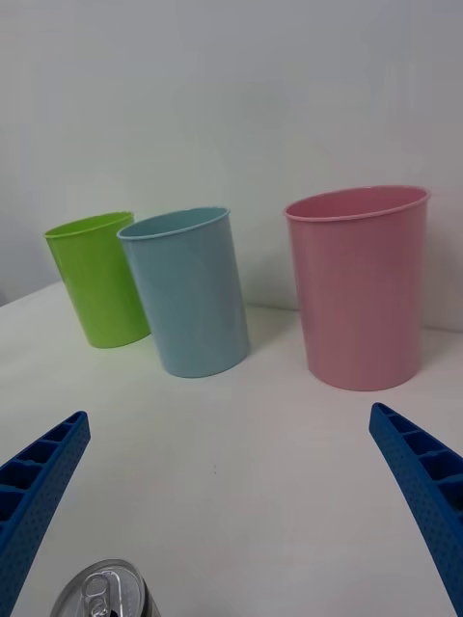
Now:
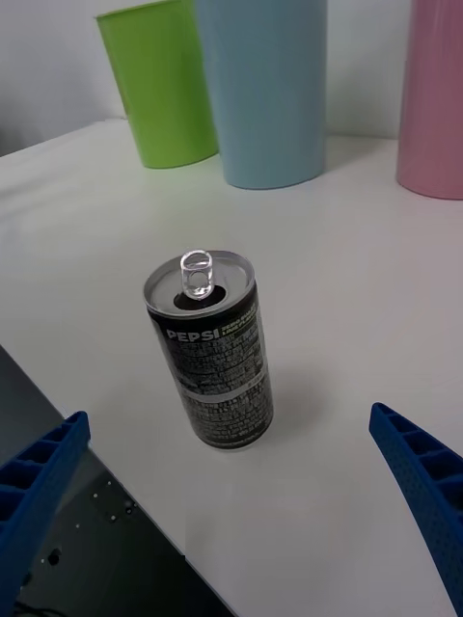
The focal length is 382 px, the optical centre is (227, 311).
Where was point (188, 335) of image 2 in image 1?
out of view
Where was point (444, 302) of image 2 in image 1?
[341, 521]
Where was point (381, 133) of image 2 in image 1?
[296, 308]
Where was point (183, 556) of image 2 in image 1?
out of view
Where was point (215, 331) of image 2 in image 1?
out of view
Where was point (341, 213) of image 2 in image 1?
[260, 408]
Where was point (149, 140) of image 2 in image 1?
[93, 325]
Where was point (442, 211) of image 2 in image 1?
[343, 404]
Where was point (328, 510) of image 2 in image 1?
out of view
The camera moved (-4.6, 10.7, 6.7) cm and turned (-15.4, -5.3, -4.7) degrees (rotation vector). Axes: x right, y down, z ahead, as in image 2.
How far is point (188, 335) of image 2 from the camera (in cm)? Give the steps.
Match in image 1: out of view, so can't triangulate
Estimated depth ≈ 16.2 cm
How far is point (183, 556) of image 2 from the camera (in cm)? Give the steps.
Match in image 1: out of view, so can't triangulate
Estimated depth ≈ 18.0 cm
